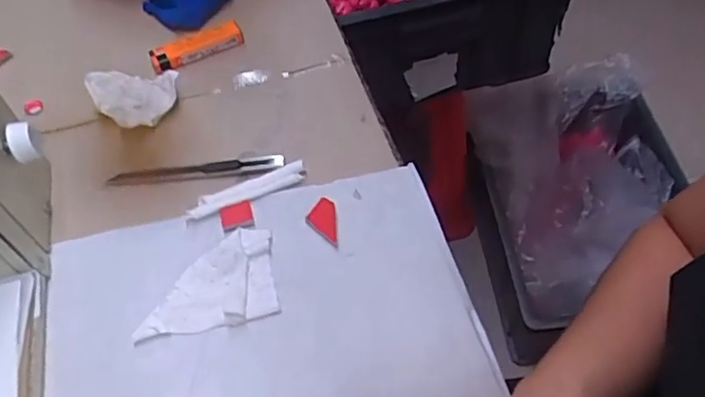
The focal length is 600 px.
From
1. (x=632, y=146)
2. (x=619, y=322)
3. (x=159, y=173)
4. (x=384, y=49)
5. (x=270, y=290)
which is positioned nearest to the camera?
(x=619, y=322)

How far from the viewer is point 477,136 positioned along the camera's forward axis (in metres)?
1.139

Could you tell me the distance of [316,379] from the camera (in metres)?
0.354

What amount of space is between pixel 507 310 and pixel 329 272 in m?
0.776

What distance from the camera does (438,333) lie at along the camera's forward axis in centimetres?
36.3

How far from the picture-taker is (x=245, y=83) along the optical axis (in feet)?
1.656

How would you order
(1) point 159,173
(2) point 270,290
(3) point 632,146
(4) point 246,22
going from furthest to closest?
(3) point 632,146
(4) point 246,22
(1) point 159,173
(2) point 270,290

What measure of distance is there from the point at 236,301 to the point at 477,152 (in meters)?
0.813

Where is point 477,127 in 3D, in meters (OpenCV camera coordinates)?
(0.234, -0.133, 1.134)

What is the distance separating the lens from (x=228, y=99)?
50.0 cm

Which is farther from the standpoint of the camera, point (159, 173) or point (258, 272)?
point (159, 173)

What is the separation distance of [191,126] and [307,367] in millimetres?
228

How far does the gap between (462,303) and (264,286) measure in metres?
0.126

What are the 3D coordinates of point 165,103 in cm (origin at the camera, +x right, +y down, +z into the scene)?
(-15.1, -7.7, 48.8)

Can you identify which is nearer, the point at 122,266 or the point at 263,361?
the point at 263,361

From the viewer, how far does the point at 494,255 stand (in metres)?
1.151

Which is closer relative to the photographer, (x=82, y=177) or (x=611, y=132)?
(x=82, y=177)

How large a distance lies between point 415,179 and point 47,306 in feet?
0.848

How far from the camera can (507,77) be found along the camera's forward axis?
796mm

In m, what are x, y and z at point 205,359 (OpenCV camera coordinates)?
(-0.088, 0.096, 0.363)

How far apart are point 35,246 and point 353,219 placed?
209 mm

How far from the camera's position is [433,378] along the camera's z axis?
34.8 centimetres

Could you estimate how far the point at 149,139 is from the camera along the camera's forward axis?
46.9 cm
